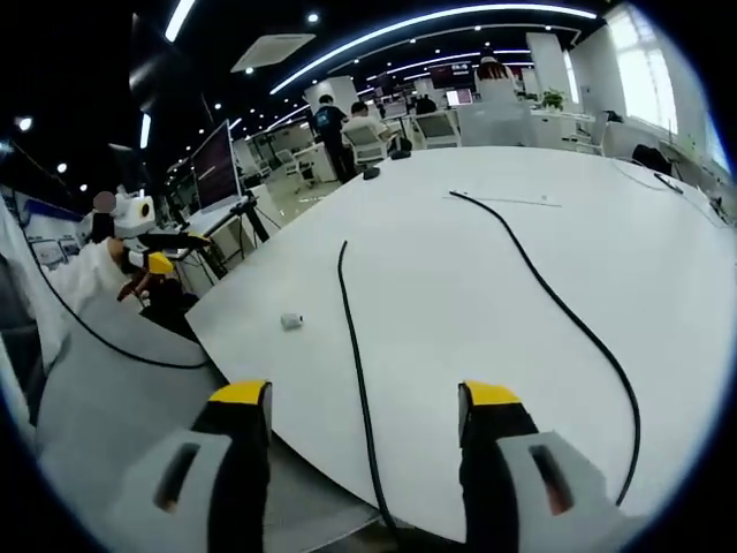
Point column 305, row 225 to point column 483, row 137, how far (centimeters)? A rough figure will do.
114 cm.

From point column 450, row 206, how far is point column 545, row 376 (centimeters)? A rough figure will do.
42 cm.

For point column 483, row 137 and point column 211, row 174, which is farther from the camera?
Point column 483, row 137.

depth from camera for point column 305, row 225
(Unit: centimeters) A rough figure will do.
68 cm.

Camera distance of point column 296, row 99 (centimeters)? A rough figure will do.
472 cm.

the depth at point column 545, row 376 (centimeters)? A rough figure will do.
18 cm.

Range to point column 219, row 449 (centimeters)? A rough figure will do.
7 cm.

